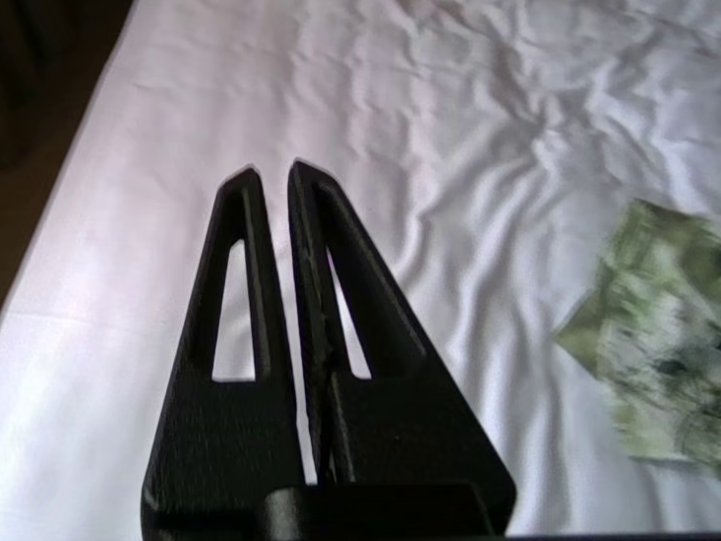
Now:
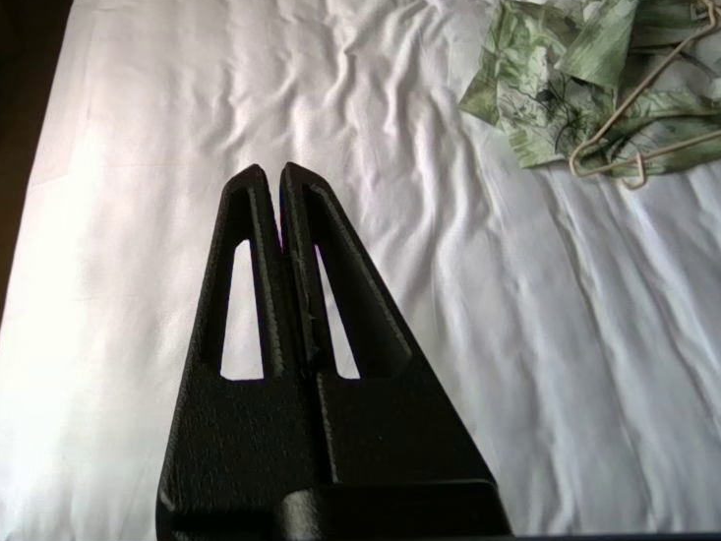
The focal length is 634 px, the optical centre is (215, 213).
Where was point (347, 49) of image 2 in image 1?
[423, 213]
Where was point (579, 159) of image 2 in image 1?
[711, 466]
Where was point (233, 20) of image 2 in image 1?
[290, 137]
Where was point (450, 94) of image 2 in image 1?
[545, 313]
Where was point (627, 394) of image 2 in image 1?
out of view
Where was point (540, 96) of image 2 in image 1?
[661, 366]
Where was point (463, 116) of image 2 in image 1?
[556, 351]
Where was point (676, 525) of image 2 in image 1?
out of view
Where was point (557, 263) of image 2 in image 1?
out of view
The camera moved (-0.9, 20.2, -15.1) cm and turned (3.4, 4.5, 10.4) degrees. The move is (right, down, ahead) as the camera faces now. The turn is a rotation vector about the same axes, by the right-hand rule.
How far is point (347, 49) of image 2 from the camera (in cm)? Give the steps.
Same point in image 1: (423, 213)
Lens distortion: small
With the camera's turn undone = (423, 213) rotated by (-3.4, -4.5, -10.4) degrees = (369, 218)
Shift in y = 218 - 49 = 169 px
Pixels from centre = 218 - 213 = 5 px
Depth = (focal length × move down - pixels from centre × move ahead) / shift = (634 × 20.2 - 5 × (-15.1)) / 169 = (12806.8 - (-75.5)) / 169 = 12882.3 / 169 = 76.2 cm
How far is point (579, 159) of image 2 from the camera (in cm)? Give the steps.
Same point in image 1: (711, 466)
Lens distortion: too large to triangulate
Depth ≈ 62.4 cm
